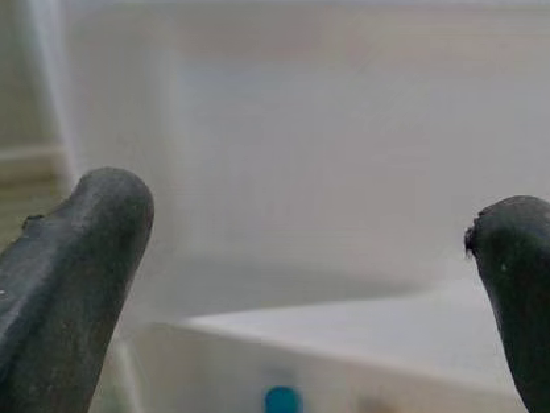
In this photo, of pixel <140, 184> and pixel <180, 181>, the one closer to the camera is pixel <140, 184>.
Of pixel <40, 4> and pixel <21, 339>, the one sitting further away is pixel <40, 4>.
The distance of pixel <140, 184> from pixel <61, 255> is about 37 mm.
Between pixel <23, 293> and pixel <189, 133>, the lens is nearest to pixel <23, 293>.
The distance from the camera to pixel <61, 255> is 68 mm.
